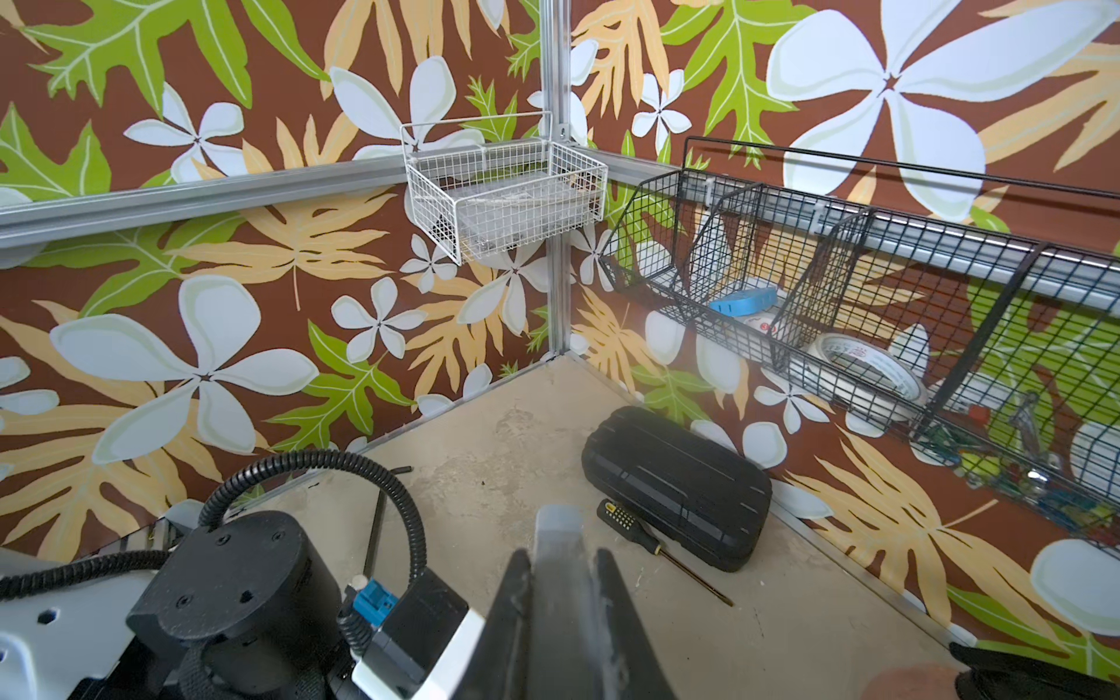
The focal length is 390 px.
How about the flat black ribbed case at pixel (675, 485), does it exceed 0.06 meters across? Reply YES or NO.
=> YES
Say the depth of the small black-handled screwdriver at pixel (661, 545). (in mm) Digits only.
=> 530
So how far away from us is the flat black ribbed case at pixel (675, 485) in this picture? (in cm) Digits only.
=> 52.7
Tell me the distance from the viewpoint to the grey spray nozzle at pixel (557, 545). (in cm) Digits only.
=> 9.1
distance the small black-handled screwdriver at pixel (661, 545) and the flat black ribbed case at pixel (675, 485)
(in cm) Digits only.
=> 7.8
